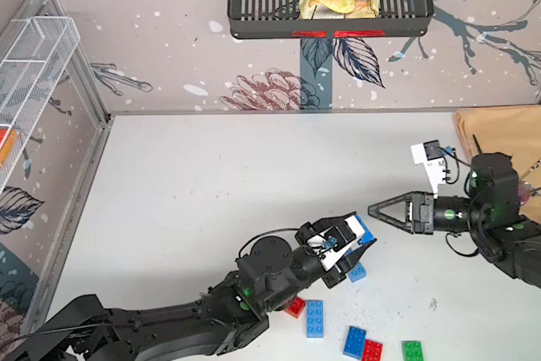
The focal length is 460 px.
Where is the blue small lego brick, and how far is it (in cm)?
(355, 338), 84.1 cm
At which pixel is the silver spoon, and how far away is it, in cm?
(527, 188), 105.6 cm
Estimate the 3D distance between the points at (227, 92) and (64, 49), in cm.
41.7
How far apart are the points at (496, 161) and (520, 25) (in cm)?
57.8
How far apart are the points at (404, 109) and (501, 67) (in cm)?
26.8
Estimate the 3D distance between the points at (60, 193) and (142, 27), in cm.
44.6
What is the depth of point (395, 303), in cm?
90.0
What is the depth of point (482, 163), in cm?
68.7
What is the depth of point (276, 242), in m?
0.63
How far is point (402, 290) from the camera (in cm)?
91.9
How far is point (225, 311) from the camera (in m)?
0.63
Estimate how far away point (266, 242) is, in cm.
62.9
